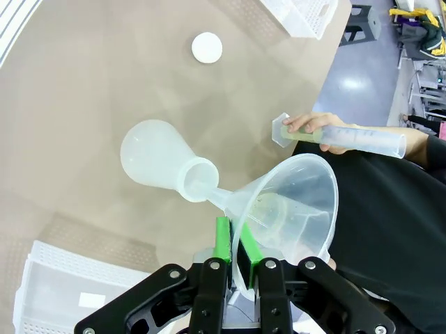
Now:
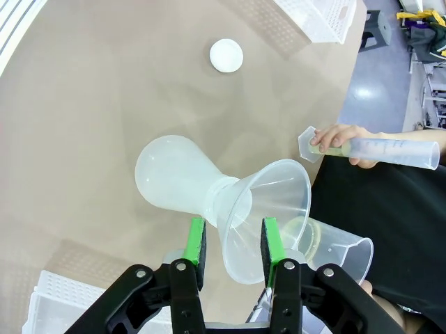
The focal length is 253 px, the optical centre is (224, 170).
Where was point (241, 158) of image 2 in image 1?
[217, 141]
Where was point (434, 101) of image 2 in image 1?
[421, 98]
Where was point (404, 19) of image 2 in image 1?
[397, 15]
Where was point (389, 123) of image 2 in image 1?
[373, 116]
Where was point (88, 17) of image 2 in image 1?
[83, 10]
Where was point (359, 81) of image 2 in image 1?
[344, 73]
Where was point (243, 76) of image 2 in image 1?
[222, 66]
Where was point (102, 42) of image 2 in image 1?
[95, 34]
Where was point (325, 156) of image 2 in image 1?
[297, 142]
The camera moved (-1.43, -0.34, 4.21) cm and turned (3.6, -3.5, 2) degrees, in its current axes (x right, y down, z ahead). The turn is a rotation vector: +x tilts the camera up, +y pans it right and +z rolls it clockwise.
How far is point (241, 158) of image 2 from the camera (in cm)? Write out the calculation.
In image 1: (217, 141)
Lens distortion: small
With the camera's turn undone = (217, 141) rotated by (-3.6, 3.5, -2) degrees = (232, 157)
Shift in x = 232 - 241 = -9 px, too small to triangulate
Estimated depth ~ 42.3 cm
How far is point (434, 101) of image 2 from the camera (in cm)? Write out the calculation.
In image 1: (421, 98)
Lens distortion: too large to triangulate
Estimated depth ~ 381.2 cm
